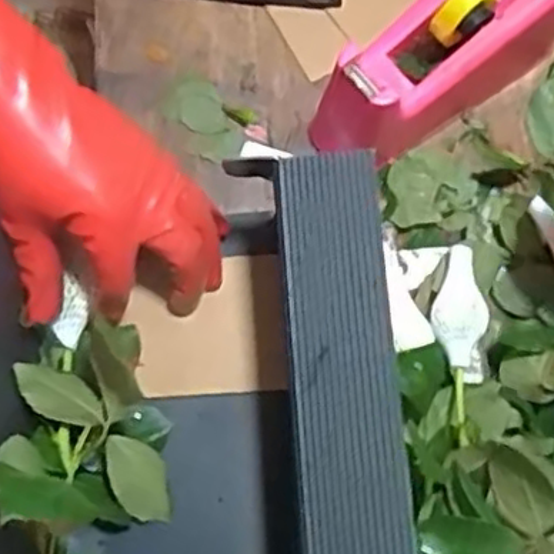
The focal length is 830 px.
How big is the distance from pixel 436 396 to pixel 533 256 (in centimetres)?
14.2

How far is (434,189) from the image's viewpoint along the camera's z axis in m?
0.59

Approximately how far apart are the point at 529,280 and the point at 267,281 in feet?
0.64

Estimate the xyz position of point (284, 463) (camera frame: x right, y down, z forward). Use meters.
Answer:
(0.005, 0.104, 0.478)

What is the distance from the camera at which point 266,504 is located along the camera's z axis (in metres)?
0.47

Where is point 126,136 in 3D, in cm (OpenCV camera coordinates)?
(-8.2, -7.7, 44.9)

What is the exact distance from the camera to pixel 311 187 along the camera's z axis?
16.16 inches

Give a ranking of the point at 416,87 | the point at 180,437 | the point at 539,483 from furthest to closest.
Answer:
1. the point at 416,87
2. the point at 180,437
3. the point at 539,483

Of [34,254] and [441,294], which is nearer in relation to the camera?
[34,254]

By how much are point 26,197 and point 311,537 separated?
0.698 feet

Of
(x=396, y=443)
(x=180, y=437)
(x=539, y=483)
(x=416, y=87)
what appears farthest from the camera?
(x=416, y=87)

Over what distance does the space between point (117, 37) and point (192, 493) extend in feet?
1.16

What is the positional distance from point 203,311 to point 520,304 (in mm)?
222

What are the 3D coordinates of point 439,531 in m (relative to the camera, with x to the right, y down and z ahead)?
(0.088, 0.137, 0.464)

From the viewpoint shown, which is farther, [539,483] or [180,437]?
[180,437]

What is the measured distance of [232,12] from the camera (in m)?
0.64

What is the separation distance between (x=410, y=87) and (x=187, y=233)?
0.20 metres

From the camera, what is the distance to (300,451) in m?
0.39

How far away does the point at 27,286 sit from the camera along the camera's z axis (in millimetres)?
450

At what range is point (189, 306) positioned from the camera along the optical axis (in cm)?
48.4

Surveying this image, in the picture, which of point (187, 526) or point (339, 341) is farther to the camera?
point (187, 526)

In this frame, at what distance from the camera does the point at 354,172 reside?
406 mm

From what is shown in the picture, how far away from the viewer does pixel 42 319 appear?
45.8 centimetres
